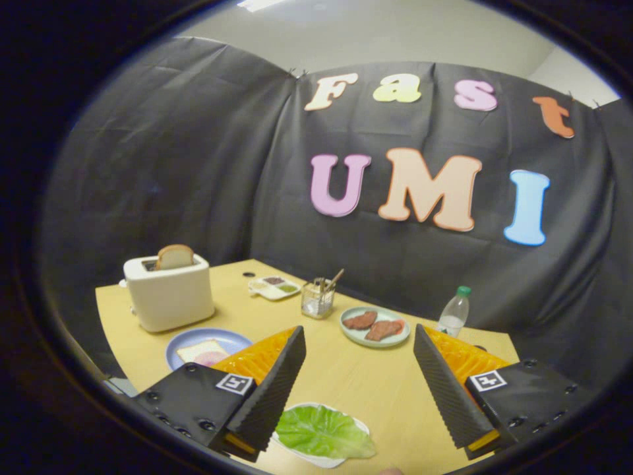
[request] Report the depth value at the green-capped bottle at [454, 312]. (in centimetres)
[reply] About 36.9 cm.
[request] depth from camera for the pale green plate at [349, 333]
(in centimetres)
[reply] It's roughly 50.3 cm from the lens.
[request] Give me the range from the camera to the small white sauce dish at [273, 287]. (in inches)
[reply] I'd estimate 30.4 in.
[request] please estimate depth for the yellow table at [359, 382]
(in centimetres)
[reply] Around 33.7 cm.
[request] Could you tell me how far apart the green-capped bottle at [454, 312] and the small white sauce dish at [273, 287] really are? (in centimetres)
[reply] ~60.7 cm
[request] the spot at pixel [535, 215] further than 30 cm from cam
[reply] yes
